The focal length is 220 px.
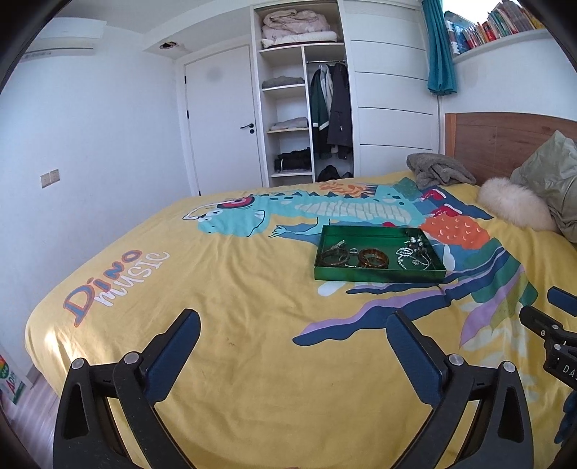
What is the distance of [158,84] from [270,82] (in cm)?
136.4

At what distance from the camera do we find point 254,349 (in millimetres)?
327

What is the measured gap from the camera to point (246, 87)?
183.6cm

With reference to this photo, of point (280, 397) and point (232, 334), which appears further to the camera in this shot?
point (232, 334)

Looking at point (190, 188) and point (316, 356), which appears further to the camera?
point (190, 188)

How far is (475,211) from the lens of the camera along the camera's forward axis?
1.752 feet

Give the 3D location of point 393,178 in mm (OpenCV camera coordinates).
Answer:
(607, -408, 1206)

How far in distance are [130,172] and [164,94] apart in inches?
40.65

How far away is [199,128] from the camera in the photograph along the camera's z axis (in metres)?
2.11

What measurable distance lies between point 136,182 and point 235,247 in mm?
1750

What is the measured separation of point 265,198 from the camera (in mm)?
1026

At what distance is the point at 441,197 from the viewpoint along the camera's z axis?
0.74m

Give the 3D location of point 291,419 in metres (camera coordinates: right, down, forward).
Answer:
(-0.002, 0.219, 0.219)

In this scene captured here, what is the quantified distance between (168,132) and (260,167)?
1154 millimetres

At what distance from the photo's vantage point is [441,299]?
0.37 meters

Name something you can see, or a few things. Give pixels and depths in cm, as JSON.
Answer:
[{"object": "yellow dinosaur-print bedspread", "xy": [224, 289], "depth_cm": 46.6}]

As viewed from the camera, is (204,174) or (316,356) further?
(204,174)

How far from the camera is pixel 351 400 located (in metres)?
0.23
